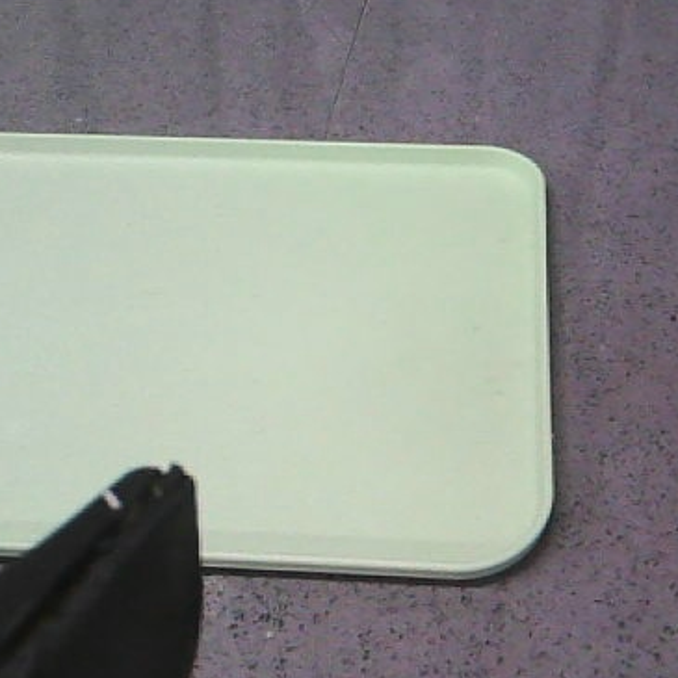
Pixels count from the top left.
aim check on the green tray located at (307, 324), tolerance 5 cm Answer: No
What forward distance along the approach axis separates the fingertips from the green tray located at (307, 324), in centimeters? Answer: 28.7 cm
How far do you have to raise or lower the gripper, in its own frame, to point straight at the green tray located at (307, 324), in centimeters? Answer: 9.7 cm down
